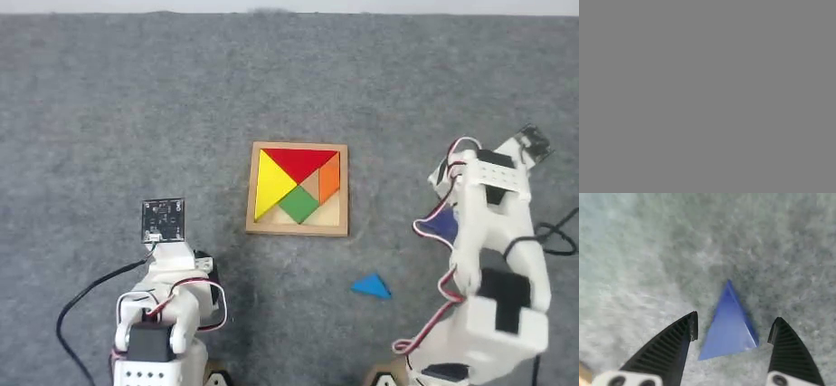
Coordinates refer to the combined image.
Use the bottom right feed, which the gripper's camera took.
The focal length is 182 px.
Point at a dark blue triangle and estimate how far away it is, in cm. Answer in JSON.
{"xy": [729, 327], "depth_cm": 12.3}
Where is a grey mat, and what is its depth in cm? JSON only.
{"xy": [639, 253], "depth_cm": 12.9}
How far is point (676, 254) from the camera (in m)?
0.124
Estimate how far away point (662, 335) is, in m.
0.100
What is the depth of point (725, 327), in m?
0.124
